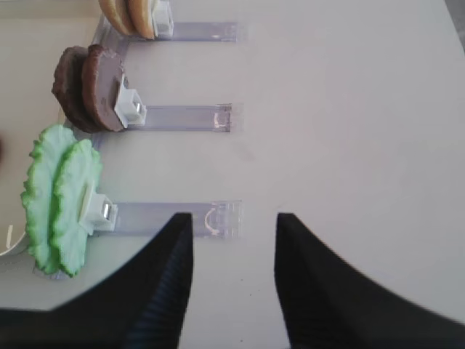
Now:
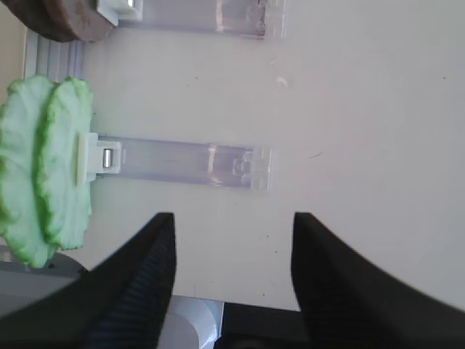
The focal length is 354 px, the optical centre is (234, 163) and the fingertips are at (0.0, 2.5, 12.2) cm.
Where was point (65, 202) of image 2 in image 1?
[67, 228]
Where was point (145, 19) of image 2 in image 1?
[147, 124]
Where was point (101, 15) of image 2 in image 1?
[116, 114]
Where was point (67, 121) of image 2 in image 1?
[82, 163]
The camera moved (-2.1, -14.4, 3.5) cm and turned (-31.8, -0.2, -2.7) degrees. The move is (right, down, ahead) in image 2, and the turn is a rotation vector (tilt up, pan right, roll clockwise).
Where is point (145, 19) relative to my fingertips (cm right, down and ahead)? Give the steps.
Match in image 1: (147, 124)
Lens distortion: small
Without the rotation = (147, 124) rotated by (31.8, 0.2, 2.7) degrees = (133, -120)
Shift in y = -120 - 19 = -139 px
Pixels from centre = -120 - 163 = -283 px
Depth = (focal length × move down - pixels from centre × move ahead) / shift = (354 × (-14.4) - (-283) × 3.5) / (-139) = (-5097.6 - (-990.5)) / (-139) = -4107.1 / (-139) = 29.5 cm
Right of the camera = (x - centre x) × depth / focal length = (145 - 234) × 29.5 / 354 = -7.4 cm
Down from the camera = (y - centre y) × depth / focal length = (19 - 163) × 29.5 / 354 = -12.0 cm
Offset = (right, down, depth) - fingertips = (-7.4, -12.0, 29.5) - (0.0, 2.5, 12.2) = (-7.4, -14.5, 17.3) cm
Between the fingers? no
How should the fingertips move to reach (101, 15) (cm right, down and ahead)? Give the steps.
Match in image 1: (116, 114)
Lens distortion: small
Without the rotation = (116, 114) rotated by (31.8, 0.2, 2.7) degrees = (92, -139)
Shift in y = -139 - 15 = -154 px
Pixels from centre = -139 - 163 = -302 px
Depth = (focal length × move down - pixels from centre × move ahead) / shift = (354 × (-14.4) - (-302) × 3.5) / (-154) = (-5097.6 - (-1057)) / (-154) = -4040.6 / (-154) = 26.2 cm
Right of the camera ≈ -9.8 cm
Down from the camera ≈ -10.8 cm
Offset = (right, down, depth) - fingertips = (-9.8, -10.8, 26.2) - (0.0, 2.5, 12.2) = (-9.8, -13.3, 14.0) cm
Between the fingers? no
